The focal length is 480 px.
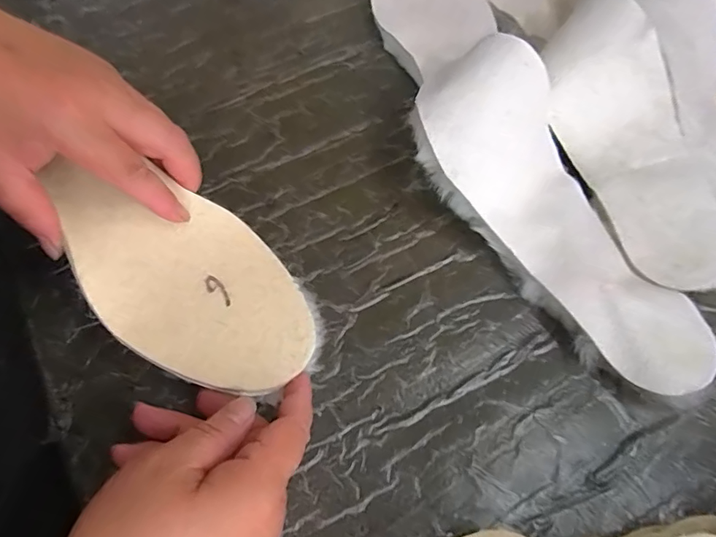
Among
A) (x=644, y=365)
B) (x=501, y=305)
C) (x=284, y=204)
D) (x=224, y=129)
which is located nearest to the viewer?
(x=644, y=365)

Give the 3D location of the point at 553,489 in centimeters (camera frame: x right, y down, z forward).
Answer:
(10.0, 11.4, 24.8)

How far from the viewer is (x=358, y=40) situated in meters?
0.42

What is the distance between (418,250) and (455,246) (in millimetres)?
25

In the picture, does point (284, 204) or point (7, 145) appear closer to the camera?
point (7, 145)

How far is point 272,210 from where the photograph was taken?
1.099 ft

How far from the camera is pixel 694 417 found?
10.47 inches

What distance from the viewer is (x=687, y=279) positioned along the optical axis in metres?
0.29

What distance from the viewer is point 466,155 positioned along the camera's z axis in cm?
29.9

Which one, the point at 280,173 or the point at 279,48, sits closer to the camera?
the point at 280,173

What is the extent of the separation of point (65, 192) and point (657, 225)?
14.28 inches

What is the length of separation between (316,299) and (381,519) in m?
0.13

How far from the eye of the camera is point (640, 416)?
0.873 ft

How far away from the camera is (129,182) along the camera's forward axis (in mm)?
257

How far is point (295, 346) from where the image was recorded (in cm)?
26.4

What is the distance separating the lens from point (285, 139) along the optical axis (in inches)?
14.43

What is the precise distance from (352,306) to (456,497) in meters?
0.12

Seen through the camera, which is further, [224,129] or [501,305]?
[224,129]

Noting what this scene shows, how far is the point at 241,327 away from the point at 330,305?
59 mm

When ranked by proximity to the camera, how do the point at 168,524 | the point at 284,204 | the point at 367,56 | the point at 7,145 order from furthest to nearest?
the point at 367,56 > the point at 284,204 > the point at 7,145 > the point at 168,524

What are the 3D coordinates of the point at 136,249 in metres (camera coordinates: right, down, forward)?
(-0.130, -0.011, 0.281)

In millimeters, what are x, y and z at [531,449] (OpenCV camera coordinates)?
(92, 97, 258)

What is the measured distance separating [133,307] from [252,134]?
16.9 cm
